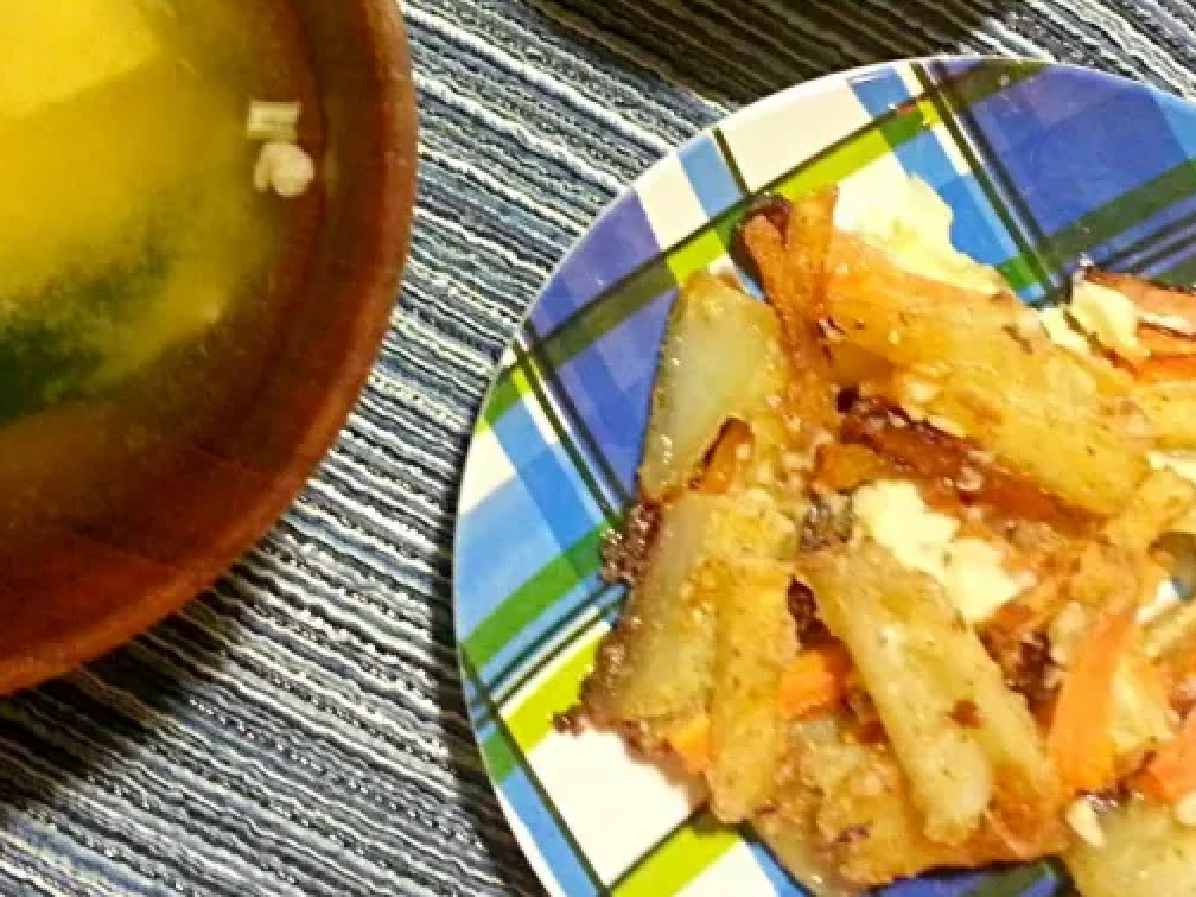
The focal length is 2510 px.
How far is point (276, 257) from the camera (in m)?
0.277
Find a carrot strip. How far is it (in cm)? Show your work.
Location: (1090, 705)
Opposite edges: (1071, 791), (1121, 603)
Size in the image = sqrt((1121 - 1071)^2 + (791 - 603)^2) = 195 px
True size ≈ 2.3 cm
Depth = focal length * true size / size in the image = 2510 * 2.3 / 195 = 29.6 cm
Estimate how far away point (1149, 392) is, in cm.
30.2
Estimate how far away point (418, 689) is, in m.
0.311
